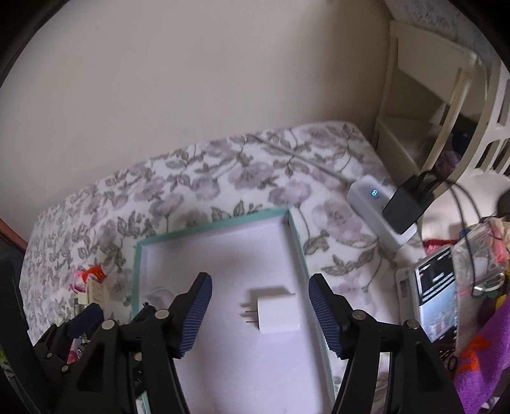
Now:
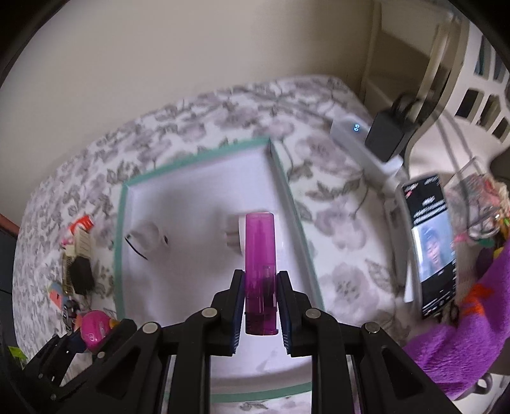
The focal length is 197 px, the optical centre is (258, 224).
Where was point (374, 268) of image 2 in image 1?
hidden
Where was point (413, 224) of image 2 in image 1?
[422, 301]
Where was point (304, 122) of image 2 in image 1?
[320, 183]
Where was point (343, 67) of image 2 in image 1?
[357, 111]
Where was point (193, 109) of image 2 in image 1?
[205, 159]
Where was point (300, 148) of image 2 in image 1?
[317, 216]
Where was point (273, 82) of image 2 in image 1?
[288, 131]
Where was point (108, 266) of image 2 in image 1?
[124, 321]
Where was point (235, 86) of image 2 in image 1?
[248, 134]
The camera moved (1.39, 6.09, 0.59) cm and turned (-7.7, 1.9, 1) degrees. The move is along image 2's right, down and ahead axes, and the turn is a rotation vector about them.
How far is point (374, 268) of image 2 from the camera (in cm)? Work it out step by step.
In image 1: hidden, so can't triangulate
Estimated depth ~ 19.5 cm
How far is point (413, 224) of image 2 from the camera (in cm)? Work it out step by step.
In image 1: (422, 301)
Lens distortion: too large to triangulate
Estimated depth ~ 15.4 cm
